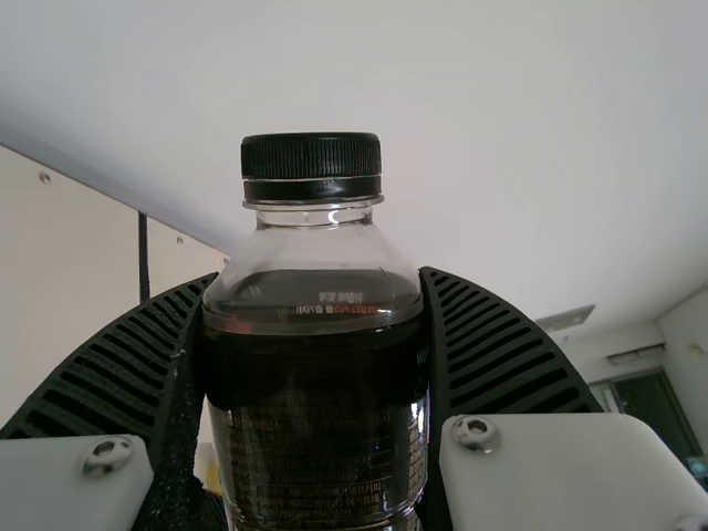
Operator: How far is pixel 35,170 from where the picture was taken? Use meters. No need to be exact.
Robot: Maybe 0.53 meters.
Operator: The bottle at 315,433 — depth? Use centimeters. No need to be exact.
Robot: I'd say 9 centimeters.
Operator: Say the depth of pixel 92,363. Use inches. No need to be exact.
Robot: It's about 3 inches away.
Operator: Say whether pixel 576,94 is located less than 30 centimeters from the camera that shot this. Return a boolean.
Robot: false
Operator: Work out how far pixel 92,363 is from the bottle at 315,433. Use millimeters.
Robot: It's about 48 millimeters.
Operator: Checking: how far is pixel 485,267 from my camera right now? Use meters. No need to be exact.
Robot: Its depth is about 1.10 meters.
